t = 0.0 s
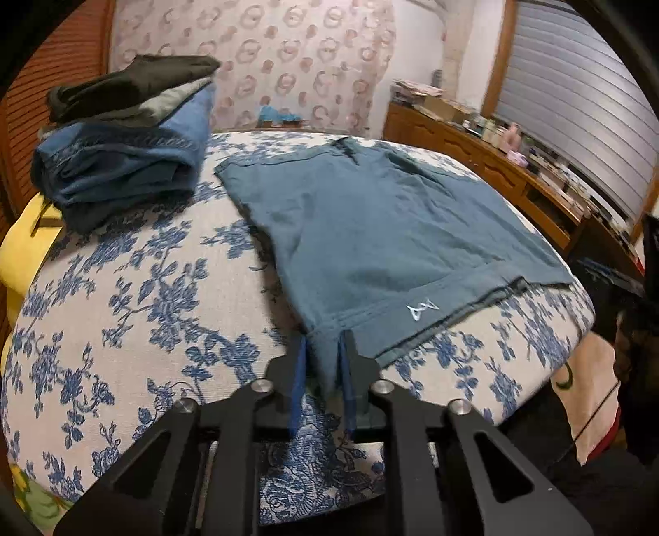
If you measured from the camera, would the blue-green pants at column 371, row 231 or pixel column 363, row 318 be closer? pixel column 363, row 318
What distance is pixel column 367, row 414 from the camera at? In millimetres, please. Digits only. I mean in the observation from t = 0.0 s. 69
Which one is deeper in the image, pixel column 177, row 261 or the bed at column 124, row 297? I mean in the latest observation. pixel column 177, row 261
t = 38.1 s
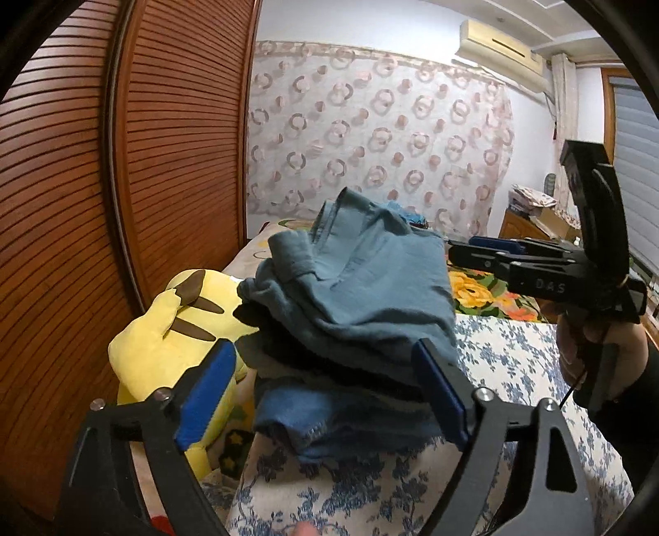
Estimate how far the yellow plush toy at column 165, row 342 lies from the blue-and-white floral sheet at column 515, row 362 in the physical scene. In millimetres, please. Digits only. 534
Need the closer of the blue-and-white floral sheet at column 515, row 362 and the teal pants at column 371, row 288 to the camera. teal pants
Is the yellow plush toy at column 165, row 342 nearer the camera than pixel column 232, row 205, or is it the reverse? yellow plush toy at column 165, row 342
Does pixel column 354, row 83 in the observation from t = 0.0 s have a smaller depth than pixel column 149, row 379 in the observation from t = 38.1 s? No.
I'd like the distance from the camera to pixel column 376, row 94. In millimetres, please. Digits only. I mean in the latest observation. 1471
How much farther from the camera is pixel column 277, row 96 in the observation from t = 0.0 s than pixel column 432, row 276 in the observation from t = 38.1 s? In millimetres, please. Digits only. 1376
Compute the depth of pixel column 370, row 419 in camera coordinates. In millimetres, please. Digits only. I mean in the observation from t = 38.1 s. 143
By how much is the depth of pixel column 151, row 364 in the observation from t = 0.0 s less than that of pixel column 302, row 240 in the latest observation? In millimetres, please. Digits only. 42
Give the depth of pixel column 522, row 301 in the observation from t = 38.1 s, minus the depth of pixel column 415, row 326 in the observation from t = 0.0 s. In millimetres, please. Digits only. 771
